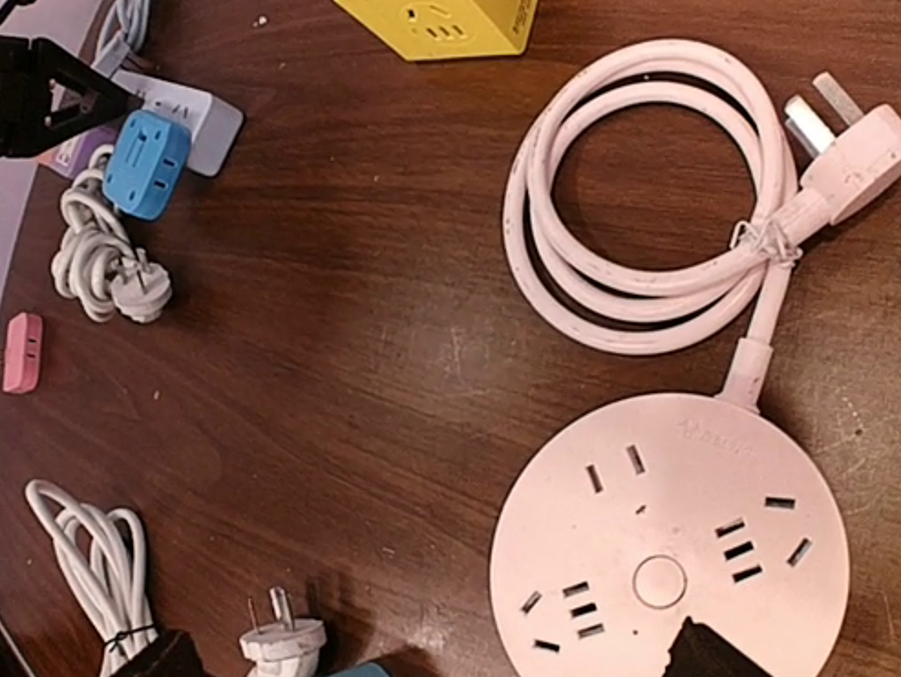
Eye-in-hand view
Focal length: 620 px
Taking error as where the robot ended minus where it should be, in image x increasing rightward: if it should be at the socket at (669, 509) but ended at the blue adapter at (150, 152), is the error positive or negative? negative
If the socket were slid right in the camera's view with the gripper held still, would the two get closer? no
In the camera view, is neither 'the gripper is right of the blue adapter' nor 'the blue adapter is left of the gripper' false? yes
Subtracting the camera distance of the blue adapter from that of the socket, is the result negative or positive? negative
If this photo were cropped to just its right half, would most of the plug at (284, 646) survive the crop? no
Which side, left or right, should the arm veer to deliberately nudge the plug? left
